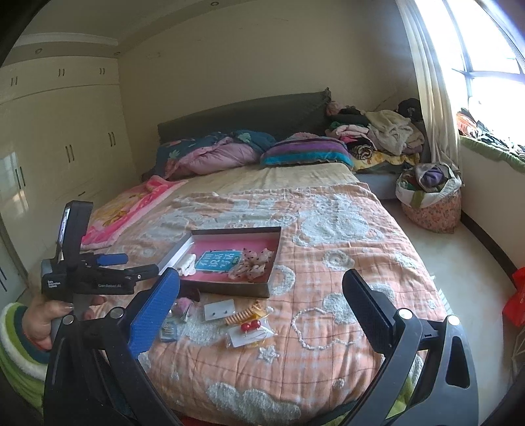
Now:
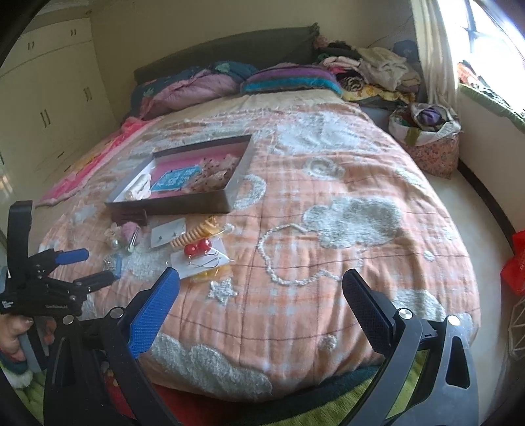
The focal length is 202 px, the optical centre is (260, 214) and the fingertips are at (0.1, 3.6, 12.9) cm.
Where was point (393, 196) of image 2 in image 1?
[390, 281]
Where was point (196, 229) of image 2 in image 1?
[246, 311]
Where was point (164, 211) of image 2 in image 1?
[213, 291]
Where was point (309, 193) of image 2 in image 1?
[327, 284]
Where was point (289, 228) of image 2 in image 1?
[313, 311]
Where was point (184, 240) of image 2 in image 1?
[237, 318]
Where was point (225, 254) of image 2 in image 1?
[270, 330]
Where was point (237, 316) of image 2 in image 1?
[279, 369]
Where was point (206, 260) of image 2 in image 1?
[257, 334]
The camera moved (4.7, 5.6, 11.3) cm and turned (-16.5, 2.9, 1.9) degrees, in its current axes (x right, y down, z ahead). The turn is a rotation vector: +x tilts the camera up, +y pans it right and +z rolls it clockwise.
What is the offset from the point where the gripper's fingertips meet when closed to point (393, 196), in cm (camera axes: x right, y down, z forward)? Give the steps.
Match in image 1: (390, 281)
Lens distortion: too large to triangulate
Estimated depth ≈ 27.2 cm
Right of the camera ≈ 21.2 cm
Down from the camera ≈ -2.8 cm
Offset = (right, down, depth) − fingertips = (21.2, -2.8, 27.2) − (0.1, 3.6, 12.9) = (21.1, -6.4, 14.3) cm
Between the fingers? no
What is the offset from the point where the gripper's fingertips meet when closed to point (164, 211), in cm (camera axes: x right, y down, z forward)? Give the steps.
Match in image 1: (213, 291)
Lens distortion: too large to triangulate
Estimated depth ≈ 32.1 cm
Right of the camera ≈ -16.6 cm
Down from the camera ≈ -0.6 cm
Offset = (right, down, depth) − fingertips = (-16.6, -0.6, 32.1) − (0.1, 3.6, 12.9) = (-16.7, -4.2, 19.2) cm
Between the fingers? no
